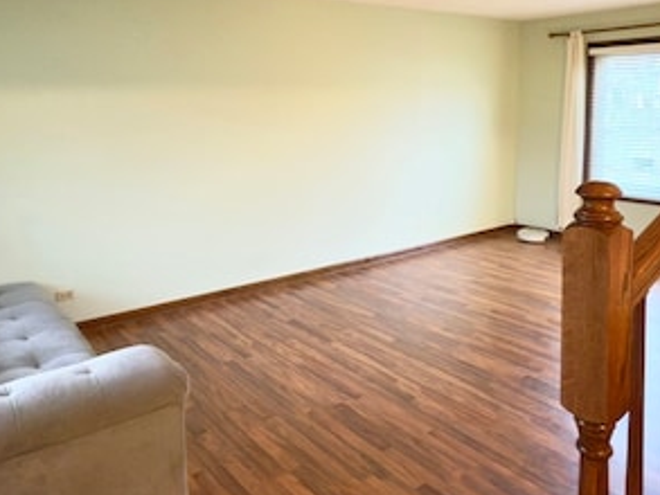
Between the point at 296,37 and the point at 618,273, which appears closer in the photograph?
the point at 618,273

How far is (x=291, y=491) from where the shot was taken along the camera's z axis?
226 centimetres

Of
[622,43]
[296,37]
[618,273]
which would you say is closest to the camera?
[618,273]

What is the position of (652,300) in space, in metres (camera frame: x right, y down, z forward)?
(2.34, 0.33, 4.43)

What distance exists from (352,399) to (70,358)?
1.32 m

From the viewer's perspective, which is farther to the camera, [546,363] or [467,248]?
[467,248]

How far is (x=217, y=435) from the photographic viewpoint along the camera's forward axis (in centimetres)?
260

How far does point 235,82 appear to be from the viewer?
12.8 ft

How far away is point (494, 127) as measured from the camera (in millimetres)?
5875

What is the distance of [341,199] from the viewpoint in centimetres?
477

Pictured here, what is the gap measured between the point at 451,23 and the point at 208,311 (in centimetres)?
344

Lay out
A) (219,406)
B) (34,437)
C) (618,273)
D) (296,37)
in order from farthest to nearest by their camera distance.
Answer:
(296,37), (219,406), (34,437), (618,273)

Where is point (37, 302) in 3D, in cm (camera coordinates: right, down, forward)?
(-150, 26, 287)

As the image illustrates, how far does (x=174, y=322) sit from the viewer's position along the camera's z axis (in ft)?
12.4

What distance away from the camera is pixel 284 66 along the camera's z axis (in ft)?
13.6

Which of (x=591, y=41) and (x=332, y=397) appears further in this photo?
(x=591, y=41)

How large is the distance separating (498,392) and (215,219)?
2168mm

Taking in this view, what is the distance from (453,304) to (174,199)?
6.91 ft

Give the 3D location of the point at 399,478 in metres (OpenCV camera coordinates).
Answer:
(0.25, 0.85, 2.34)

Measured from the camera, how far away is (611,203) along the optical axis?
2.80ft

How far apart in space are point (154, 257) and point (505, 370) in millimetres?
2283

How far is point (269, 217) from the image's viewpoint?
14.2 feet

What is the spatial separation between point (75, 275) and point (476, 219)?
4.01 meters
